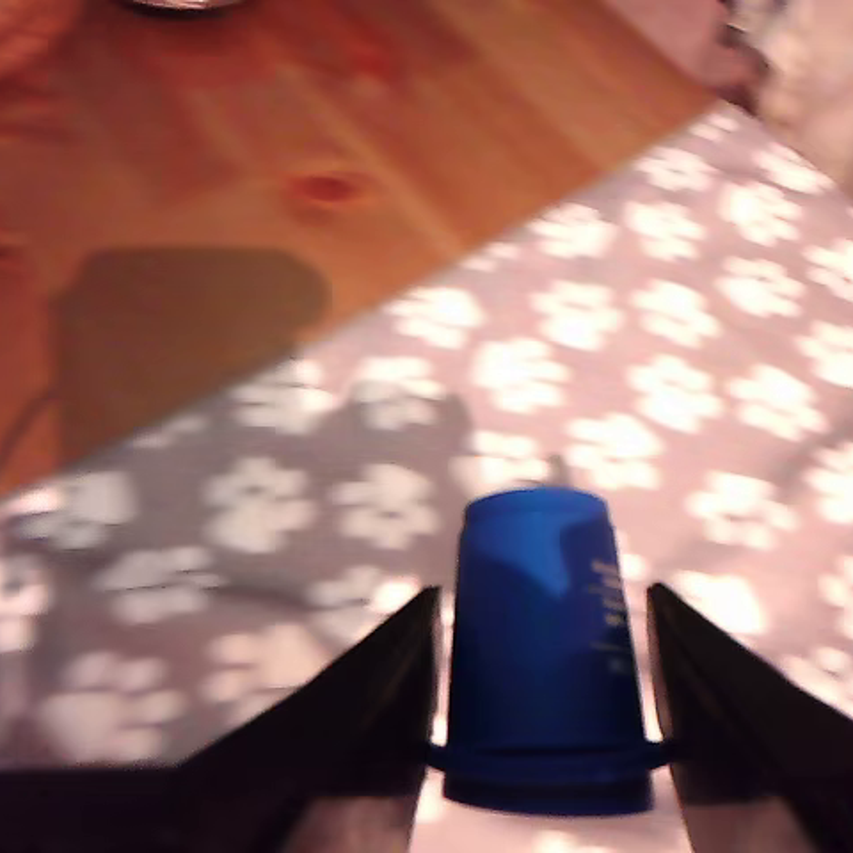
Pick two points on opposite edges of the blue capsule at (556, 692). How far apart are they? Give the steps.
Physical size: about 4.3 cm
Edges: (539, 815), (585, 493)
Size in pixels = sqrt((585 - 539)^2 + (815 - 493)^2) = 325 px
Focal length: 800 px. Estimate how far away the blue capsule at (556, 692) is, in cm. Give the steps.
Depth = focal length * physical size / size in pixels = 800 * 4.3 / 325 = 10.6 cm
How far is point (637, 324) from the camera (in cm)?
32.8
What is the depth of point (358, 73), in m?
0.384
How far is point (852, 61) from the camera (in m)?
0.495
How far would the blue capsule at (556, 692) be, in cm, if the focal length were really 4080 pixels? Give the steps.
Depth = focal length * physical size / size in pixels = 4080 * 4.3 / 325 = 54.0 cm
